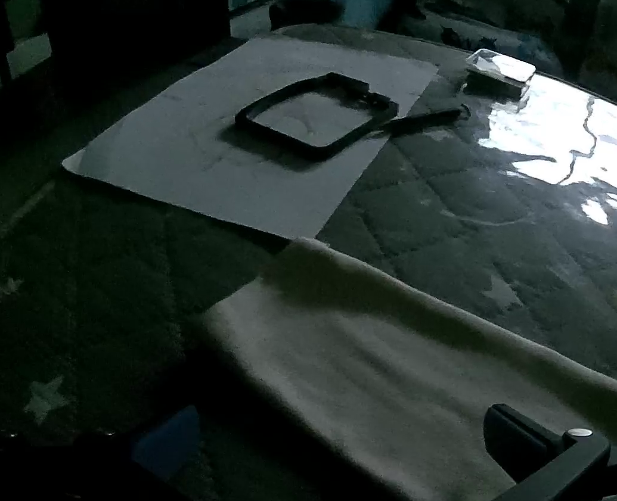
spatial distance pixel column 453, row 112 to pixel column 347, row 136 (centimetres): 10.4
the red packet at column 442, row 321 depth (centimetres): Not in the image
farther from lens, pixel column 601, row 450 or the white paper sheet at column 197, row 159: white paper sheet at column 197, row 159
